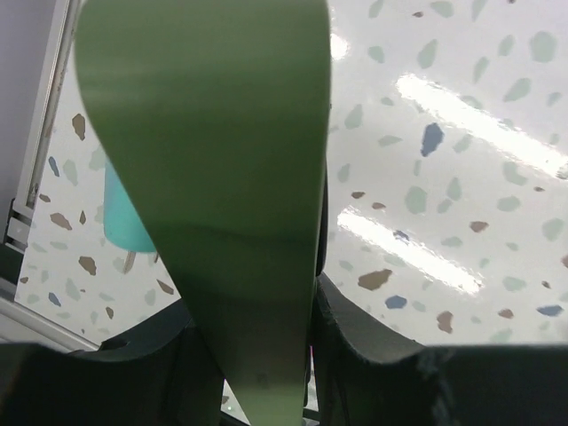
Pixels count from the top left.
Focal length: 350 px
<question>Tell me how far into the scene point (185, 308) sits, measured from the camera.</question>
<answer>9 centimetres</answer>
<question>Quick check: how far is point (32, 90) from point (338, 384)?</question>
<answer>32 centimetres</answer>
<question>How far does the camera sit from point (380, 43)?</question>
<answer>21 centimetres</answer>
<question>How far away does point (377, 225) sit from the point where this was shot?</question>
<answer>25 centimetres</answer>
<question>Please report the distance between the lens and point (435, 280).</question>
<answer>26 centimetres</answer>
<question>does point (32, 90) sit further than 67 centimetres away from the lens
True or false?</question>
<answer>False</answer>
